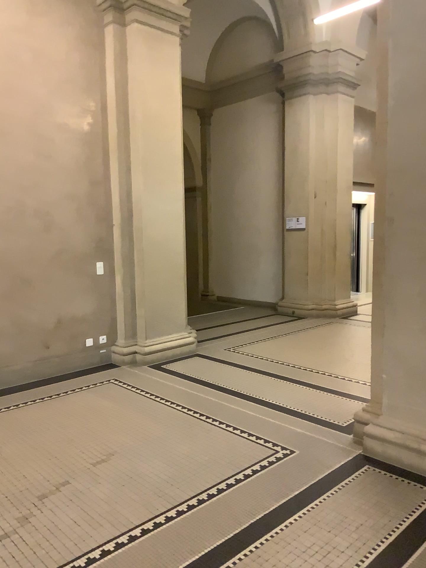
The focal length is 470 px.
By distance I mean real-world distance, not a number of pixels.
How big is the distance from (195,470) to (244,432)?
0.67m

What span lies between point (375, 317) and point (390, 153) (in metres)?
1.11

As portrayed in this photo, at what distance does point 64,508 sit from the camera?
2.67 m

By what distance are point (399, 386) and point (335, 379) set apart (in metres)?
1.72

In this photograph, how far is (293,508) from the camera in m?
2.65

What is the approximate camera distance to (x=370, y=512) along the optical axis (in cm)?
259

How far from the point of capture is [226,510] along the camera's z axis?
2.65m

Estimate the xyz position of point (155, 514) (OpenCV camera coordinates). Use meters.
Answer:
(-0.31, 1.31, 2.61)

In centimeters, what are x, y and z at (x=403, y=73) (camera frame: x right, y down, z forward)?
(122, -131, 301)

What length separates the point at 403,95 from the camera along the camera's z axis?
3.01 meters

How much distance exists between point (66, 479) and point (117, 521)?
598 mm

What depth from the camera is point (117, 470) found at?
308 centimetres

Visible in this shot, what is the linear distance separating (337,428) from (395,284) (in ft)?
4.18

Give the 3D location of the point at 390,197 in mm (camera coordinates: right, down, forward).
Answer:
(1183, -533, 3123)

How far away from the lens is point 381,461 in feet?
10.4

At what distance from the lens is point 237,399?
4359mm

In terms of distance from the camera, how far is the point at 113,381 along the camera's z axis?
4.88 metres
